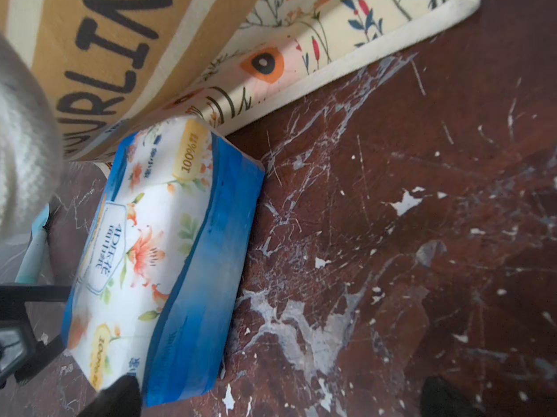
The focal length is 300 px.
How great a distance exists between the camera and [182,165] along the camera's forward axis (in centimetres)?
14.9

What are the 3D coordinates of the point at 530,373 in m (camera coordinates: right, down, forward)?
(0.083, 0.051, 0.096)

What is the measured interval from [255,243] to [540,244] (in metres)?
0.138

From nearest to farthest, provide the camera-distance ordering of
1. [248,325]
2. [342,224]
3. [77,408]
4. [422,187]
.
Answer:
[422,187] < [342,224] < [248,325] < [77,408]

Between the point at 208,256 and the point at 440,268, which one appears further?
the point at 208,256

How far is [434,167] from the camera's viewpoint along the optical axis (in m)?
0.132

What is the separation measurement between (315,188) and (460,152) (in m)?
0.072

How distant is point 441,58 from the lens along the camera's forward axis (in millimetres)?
142

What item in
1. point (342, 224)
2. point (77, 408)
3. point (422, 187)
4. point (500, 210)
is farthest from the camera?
point (77, 408)

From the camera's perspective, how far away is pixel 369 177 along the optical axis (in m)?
0.151

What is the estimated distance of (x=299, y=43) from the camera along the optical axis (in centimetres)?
19.4

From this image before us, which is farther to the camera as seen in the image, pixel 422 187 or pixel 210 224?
pixel 210 224

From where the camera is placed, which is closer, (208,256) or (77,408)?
(208,256)

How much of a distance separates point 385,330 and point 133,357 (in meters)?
0.115

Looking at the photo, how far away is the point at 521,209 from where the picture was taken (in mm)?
109

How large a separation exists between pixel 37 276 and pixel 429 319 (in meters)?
0.537

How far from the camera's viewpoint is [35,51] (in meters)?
0.118

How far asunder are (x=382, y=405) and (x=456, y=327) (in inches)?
1.68

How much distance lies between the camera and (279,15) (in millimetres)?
151

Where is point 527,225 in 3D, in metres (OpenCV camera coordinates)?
(0.089, 0.006, 0.107)

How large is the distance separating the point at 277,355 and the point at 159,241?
0.274 feet

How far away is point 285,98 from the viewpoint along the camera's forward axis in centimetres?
20.1

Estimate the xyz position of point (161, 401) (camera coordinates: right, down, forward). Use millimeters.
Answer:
(-58, 90, 145)
